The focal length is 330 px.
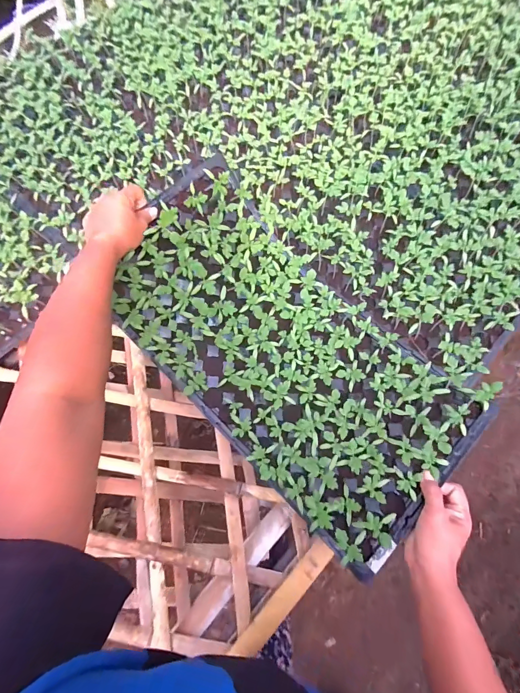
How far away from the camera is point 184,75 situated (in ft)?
2.240

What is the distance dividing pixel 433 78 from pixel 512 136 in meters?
0.201

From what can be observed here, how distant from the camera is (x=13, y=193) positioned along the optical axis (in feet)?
2.075

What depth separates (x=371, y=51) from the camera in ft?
2.329

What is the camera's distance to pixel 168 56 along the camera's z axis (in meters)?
0.699

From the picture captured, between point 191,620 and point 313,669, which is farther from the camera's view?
point 313,669

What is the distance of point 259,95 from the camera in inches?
26.87

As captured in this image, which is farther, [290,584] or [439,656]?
[290,584]

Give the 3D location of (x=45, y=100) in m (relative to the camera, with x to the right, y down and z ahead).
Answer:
(-0.444, -0.509, 0.674)

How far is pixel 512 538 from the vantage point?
113.1 cm

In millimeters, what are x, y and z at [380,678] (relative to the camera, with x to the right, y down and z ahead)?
(364, 1002, 983)

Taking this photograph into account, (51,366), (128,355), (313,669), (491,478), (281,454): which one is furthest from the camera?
(491,478)

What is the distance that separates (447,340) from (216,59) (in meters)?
0.760

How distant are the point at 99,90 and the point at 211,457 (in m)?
0.792

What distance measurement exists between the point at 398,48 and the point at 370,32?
0.074 meters

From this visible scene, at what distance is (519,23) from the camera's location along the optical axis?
0.709 meters

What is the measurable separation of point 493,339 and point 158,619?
65.5 centimetres

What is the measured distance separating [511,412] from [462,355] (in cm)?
107.1

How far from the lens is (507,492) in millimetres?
1179

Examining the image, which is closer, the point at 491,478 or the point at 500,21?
the point at 500,21

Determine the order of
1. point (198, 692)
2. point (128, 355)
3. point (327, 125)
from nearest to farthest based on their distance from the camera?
point (198, 692) < point (128, 355) < point (327, 125)

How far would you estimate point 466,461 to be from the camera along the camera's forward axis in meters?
1.245

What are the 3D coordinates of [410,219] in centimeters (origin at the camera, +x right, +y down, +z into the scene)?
(26.4, -22.4, 57.3)
